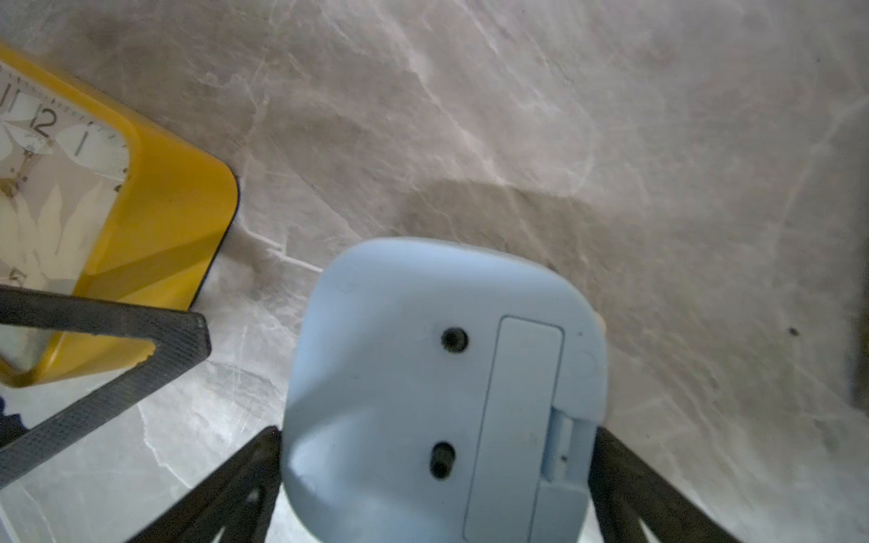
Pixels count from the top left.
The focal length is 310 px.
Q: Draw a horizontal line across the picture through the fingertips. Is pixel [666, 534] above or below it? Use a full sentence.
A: In the picture, pixel [666, 534] is below the fingertips.
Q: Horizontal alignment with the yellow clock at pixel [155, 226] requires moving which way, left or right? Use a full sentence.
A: With the gripper as reference, the yellow clock at pixel [155, 226] sits to the left.
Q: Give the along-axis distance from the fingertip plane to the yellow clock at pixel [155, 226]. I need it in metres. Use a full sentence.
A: For the fingertips to be even with the yellow clock at pixel [155, 226], the arm must advance 0.044 m.
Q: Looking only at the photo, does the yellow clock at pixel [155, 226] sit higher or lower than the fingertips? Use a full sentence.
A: The yellow clock at pixel [155, 226] is higher in the photo.
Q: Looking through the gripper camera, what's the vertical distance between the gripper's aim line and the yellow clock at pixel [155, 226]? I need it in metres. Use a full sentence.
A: The up/down offset of the yellow clock at pixel [155, 226] from the tool axis, in the tool frame, is 0.051 m up.
